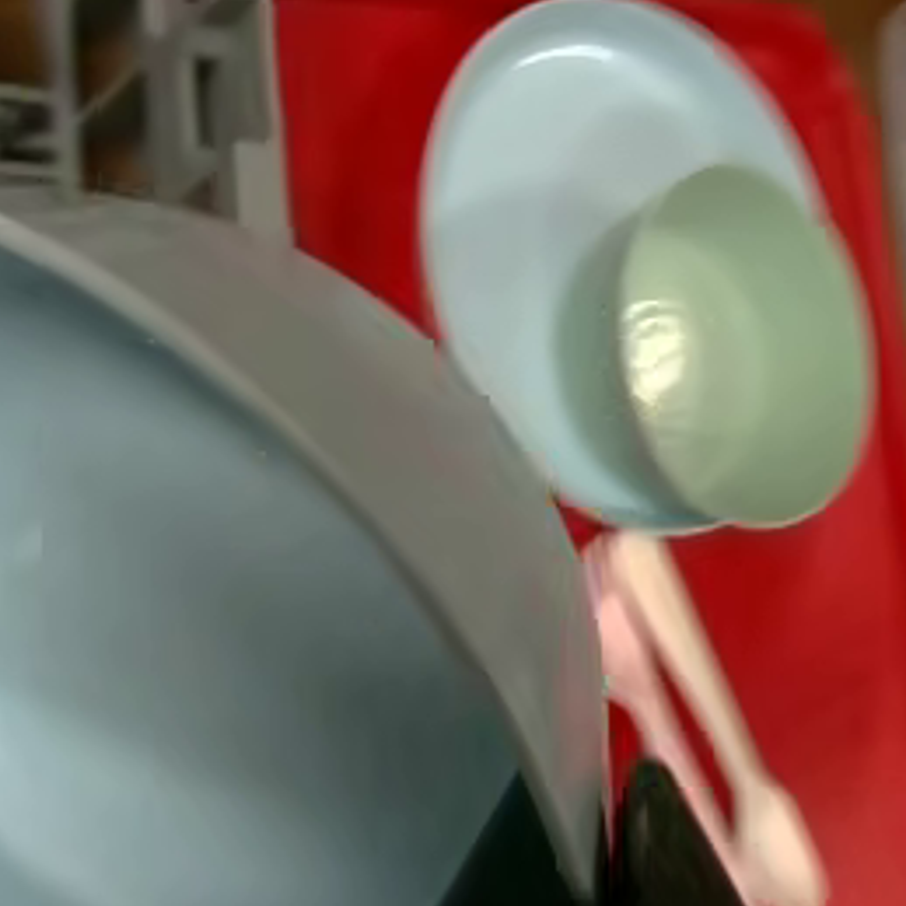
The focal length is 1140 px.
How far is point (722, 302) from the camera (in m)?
0.428
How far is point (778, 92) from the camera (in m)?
0.469
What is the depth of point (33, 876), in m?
0.141
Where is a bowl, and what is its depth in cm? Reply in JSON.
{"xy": [746, 355], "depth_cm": 42.9}
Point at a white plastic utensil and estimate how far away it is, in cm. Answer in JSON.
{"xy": [778, 851], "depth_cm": 40.2}
